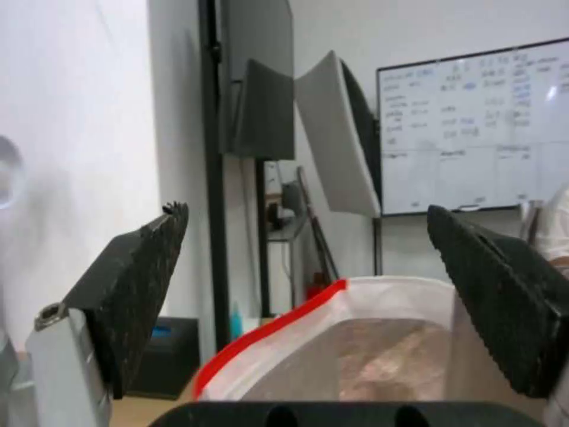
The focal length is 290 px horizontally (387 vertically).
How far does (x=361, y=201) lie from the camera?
165.4 cm

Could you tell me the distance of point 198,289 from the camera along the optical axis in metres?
0.928

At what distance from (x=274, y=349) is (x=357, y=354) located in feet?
0.287

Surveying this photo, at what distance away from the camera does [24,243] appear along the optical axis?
0.799 metres

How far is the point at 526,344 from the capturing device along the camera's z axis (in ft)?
0.244

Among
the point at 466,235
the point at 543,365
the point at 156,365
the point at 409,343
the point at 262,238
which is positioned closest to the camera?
the point at 543,365

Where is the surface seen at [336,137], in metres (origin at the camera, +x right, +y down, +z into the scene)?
(0.284, -0.313, 1.577)

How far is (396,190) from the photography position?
8.457 feet

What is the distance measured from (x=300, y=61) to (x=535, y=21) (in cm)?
196.3

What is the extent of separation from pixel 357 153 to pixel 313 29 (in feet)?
5.196

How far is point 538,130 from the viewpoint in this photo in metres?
2.376

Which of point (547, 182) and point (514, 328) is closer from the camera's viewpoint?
point (514, 328)

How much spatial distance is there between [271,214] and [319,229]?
85.7cm

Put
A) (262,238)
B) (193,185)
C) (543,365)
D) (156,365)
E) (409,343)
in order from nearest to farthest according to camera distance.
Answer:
(543,365), (409,343), (156,365), (193,185), (262,238)

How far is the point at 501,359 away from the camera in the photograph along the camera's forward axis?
8.4 centimetres

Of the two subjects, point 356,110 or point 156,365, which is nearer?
point 156,365

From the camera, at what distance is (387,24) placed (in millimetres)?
2575

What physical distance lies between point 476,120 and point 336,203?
1.513m

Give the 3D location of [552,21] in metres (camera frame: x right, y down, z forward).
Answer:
(2.180, -1.182, 2.330)

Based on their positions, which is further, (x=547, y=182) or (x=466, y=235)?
(x=547, y=182)

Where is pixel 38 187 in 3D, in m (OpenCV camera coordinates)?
(-0.674, -0.055, 0.777)

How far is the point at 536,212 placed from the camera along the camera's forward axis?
163.4 centimetres

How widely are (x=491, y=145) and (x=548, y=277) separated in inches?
115.72
